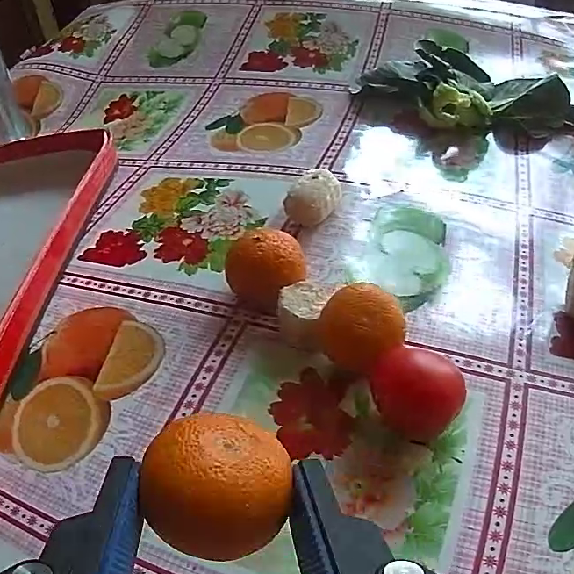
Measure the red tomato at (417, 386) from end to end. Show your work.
Physical size ≈ 3.1 cm
Endpoints: (394, 430), (436, 351)
Apparent size = √((436 - 394)² + (430 - 351)²) = 89 px
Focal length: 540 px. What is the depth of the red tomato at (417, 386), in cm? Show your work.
Depth = focal length × physical size / apparent size = 540 × 3.1 / 89 = 18.8 cm
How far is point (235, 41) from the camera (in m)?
0.446
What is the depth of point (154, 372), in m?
0.231
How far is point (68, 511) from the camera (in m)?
0.189
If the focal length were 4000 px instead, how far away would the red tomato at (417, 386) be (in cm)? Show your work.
Depth = focal length × physical size / apparent size = 4000 × 3.1 / 89 = 139.3 cm
